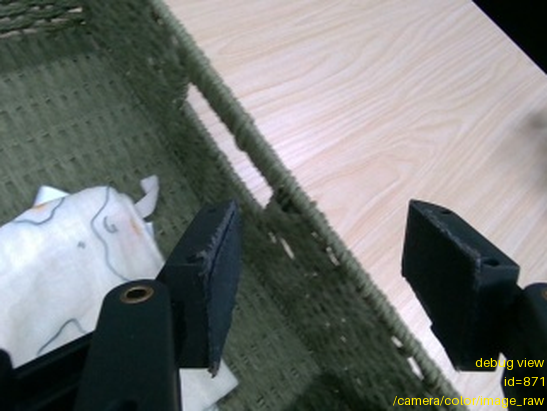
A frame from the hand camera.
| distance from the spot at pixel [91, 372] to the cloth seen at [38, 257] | 186 millimetres |
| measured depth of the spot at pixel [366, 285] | 152 millimetres |
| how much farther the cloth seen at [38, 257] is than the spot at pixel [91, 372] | 155 millimetres |
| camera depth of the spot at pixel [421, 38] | 451 millimetres |
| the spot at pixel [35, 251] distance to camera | 207 millimetres |
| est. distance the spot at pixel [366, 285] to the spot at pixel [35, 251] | 177 millimetres |
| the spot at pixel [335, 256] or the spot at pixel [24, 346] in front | the spot at pixel [335, 256] |
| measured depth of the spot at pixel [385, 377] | 175 millimetres |
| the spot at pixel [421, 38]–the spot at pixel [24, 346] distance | 491 millimetres |
